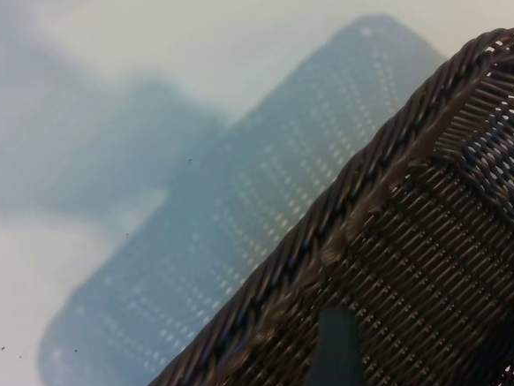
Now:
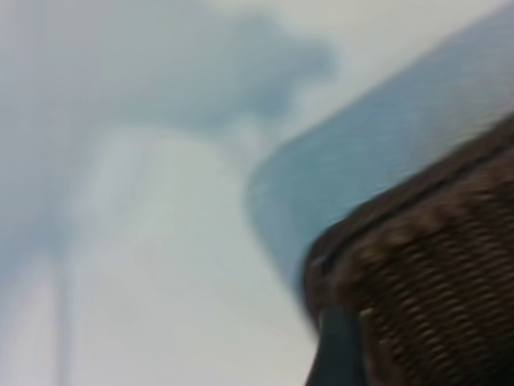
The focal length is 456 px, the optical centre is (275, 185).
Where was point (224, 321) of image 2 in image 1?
out of view
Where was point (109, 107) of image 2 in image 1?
out of view
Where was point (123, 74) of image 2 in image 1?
out of view
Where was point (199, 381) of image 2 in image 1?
out of view
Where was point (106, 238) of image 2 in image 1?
out of view
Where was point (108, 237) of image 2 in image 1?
out of view
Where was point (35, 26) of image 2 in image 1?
out of view
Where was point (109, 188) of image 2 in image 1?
out of view
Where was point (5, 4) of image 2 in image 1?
out of view
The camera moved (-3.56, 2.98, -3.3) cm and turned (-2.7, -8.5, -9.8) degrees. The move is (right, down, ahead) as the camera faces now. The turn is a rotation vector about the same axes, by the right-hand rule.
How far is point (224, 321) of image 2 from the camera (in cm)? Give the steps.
Same point in image 1: out of view, so can't triangulate
Estimated depth ~ 29.3 cm
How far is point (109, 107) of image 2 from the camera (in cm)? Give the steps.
Same point in image 1: out of view, so can't triangulate
Estimated depth ~ 28.4 cm
